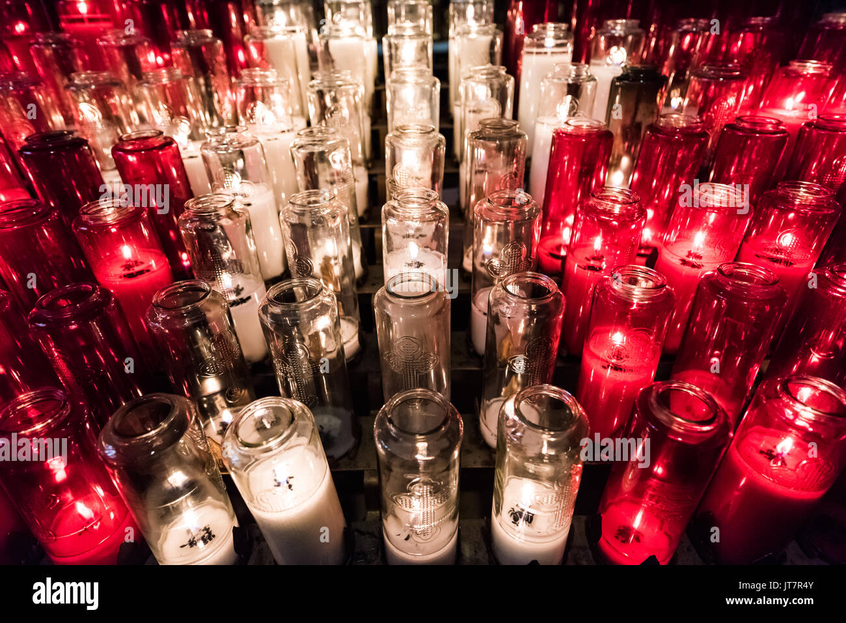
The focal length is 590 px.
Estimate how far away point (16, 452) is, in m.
0.444
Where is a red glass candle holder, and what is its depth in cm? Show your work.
Location: (660, 472)
Edge pixels: (623, 564), (696, 388)
Apparent size = √((696 - 623)² + (564 - 388)²) = 191 px
True size ≈ 14.5 cm
Distance = focal length · true size / apparent size = 590 · 14.5 / 191 = 44.8 cm
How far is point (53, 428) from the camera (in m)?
0.452
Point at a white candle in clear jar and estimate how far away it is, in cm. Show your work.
Location: (298, 509)
Edge pixels: (279, 458), (319, 564)
Apparent size = √((319 - 279)² + (564 - 458)²) = 113 px
True size ≈ 8.7 cm
Distance = focal length · true size / apparent size = 590 · 8.7 / 113 = 45.4 cm
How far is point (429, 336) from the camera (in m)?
0.524
